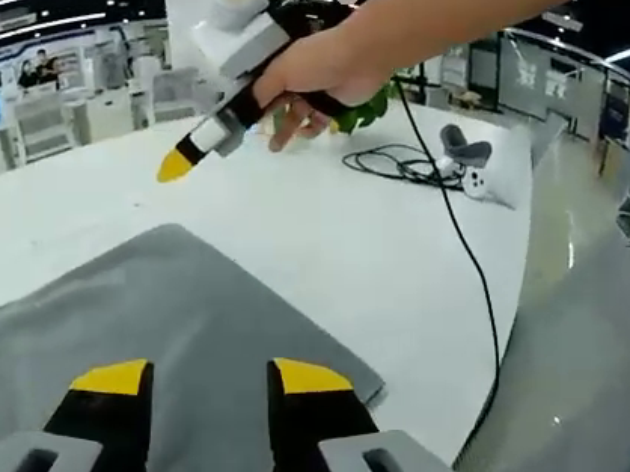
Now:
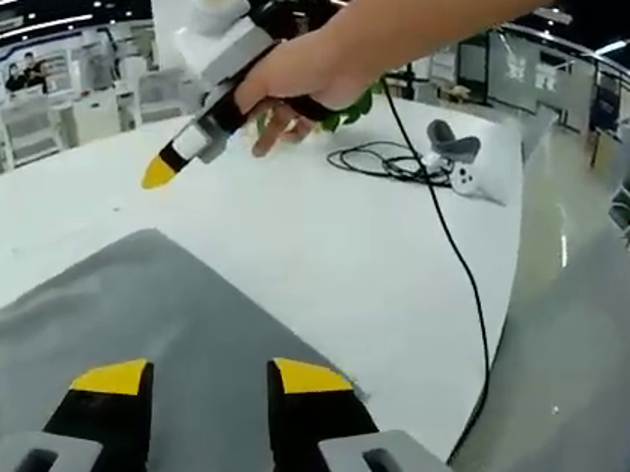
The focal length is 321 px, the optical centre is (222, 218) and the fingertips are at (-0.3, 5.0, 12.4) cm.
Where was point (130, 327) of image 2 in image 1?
[152, 321]
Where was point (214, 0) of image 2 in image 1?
out of view
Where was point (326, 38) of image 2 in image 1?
[339, 38]
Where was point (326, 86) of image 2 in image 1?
[341, 84]
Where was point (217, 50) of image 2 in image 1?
[237, 44]
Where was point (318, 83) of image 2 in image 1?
[334, 80]
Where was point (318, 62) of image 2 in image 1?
[333, 61]
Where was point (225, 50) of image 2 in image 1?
[245, 44]
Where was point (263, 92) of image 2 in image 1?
[281, 87]
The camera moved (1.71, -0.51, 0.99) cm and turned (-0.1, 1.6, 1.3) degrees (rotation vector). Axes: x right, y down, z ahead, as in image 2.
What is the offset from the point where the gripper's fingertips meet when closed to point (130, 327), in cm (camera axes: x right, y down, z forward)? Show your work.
In image 1: (152, 321)
Lens distortion: too large to triangulate
Depth by eye ~ 31.7 cm
Right of the camera ~ -9.8 cm
Down from the camera ~ 11.6 cm
From the fingertips = (right, down, depth) - fingertips = (-9.8, 11.6, 31.7) - (-0.3, 5.0, 12.4) = (-9.5, 6.6, 19.3) cm
Between the fingers? no
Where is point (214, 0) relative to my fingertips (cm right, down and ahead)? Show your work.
In image 1: out of view, so can't triangulate
Depth by eye ~ 20.1 cm
Right of the camera ~ -0.6 cm
Down from the camera ~ -16.4 cm
From the fingertips = (right, down, depth) - fingertips = (-0.6, -16.4, 20.1) - (-0.3, 5.0, 12.4) = (-0.3, -21.4, 7.7) cm
Between the fingers? no
